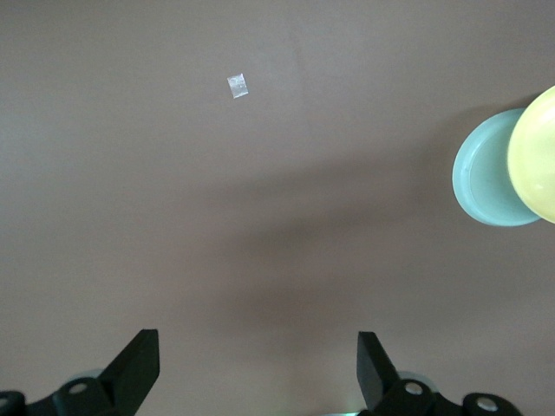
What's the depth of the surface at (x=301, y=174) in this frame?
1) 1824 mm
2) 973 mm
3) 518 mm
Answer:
3) 518 mm
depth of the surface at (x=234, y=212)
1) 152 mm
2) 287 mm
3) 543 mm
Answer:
3) 543 mm
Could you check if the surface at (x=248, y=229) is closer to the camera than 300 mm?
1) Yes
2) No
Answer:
2) No
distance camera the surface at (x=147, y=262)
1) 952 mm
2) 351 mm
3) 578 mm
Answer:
3) 578 mm
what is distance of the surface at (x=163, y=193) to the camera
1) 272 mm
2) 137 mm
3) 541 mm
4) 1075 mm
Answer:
3) 541 mm
